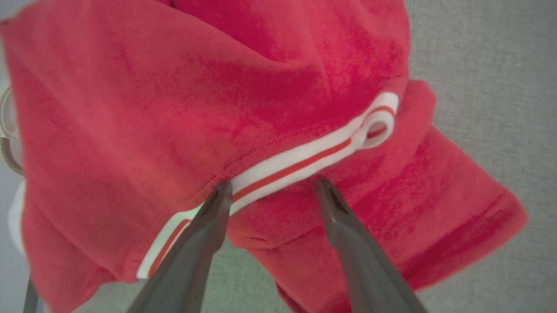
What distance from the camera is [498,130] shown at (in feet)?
0.46

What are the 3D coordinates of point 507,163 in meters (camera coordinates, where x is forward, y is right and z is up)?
(0.136, 0.154, -0.008)

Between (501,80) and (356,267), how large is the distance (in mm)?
177

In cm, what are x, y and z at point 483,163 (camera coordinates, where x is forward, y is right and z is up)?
(13.6, 13.7, -0.8)

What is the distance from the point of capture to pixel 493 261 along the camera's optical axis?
125 millimetres

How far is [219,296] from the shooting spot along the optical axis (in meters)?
0.14

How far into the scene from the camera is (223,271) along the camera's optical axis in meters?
0.14

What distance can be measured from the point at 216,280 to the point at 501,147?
212 millimetres

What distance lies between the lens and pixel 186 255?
6.5cm

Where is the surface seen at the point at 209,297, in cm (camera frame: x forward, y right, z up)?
(14.1, -4.5, -9.8)

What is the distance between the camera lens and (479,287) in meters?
0.12

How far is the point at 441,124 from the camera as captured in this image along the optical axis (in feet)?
0.45

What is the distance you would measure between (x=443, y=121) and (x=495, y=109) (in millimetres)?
42

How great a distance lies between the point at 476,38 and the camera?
5.50 inches

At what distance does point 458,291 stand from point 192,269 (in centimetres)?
15.7

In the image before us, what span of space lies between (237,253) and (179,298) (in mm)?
91

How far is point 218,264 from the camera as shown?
14.4 centimetres
